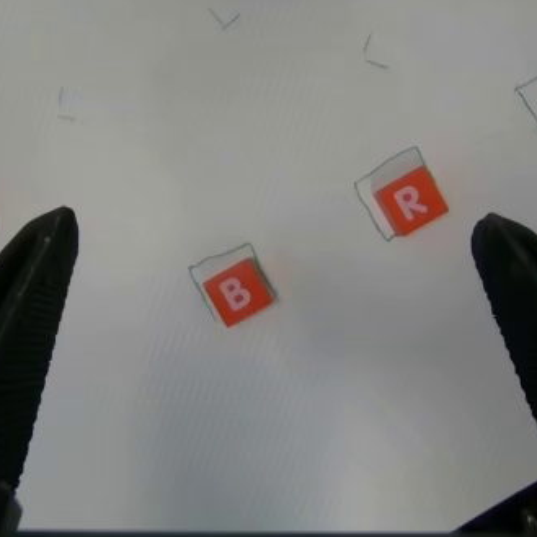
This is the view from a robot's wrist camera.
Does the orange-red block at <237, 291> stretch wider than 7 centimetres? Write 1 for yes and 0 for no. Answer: 0
